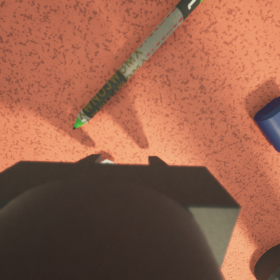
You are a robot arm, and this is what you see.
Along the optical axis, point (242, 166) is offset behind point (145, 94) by 0.021 m.
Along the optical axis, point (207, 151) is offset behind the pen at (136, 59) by 0.033 m.
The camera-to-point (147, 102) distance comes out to 0.123 m.
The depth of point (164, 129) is 0.130 m.
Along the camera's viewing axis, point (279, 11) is 0.105 m out.
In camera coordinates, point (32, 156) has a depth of 0.136 m.
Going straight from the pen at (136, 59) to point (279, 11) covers 0.109 m.
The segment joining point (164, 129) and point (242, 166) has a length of 0.086 m.
